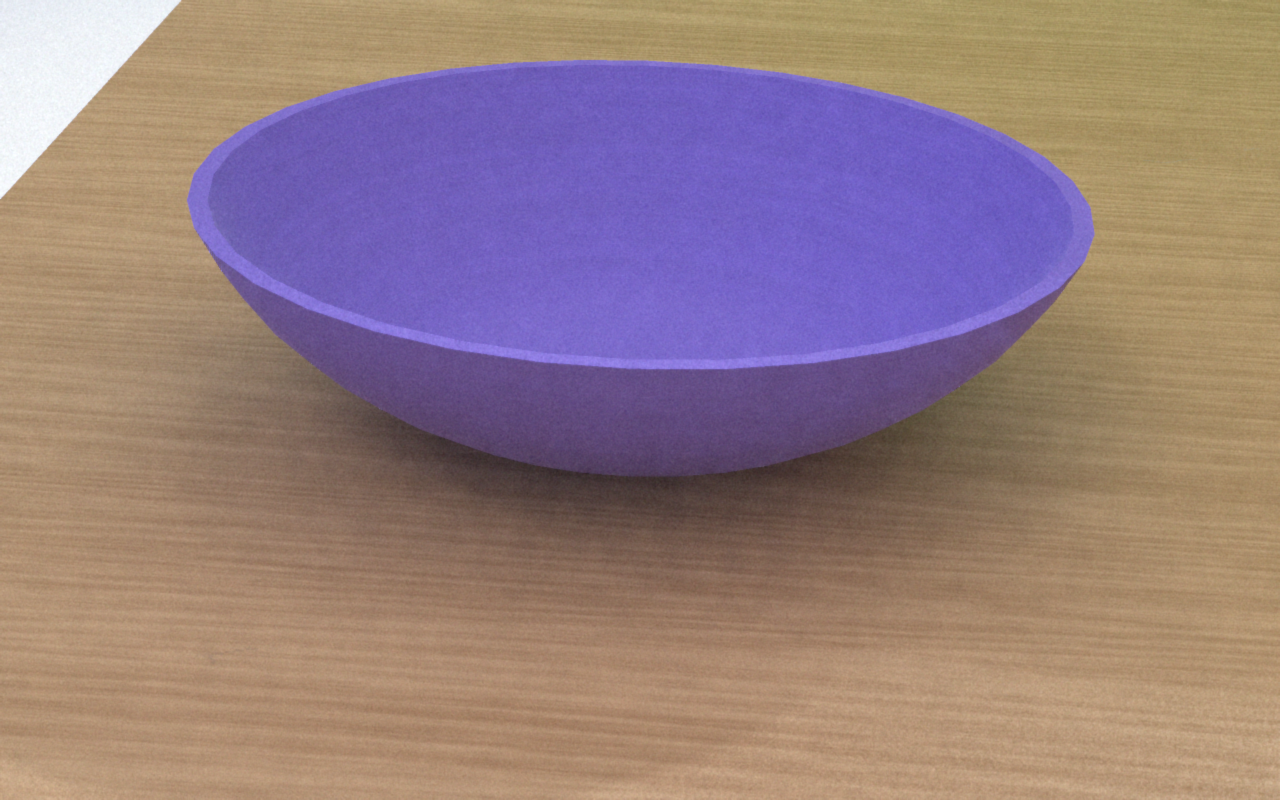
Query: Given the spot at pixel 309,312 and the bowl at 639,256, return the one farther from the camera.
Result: bowl at 639,256
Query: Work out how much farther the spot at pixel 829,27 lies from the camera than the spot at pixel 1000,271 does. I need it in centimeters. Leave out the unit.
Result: 19.5
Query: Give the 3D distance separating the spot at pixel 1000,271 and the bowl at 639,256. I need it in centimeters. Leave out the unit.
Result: 6.8
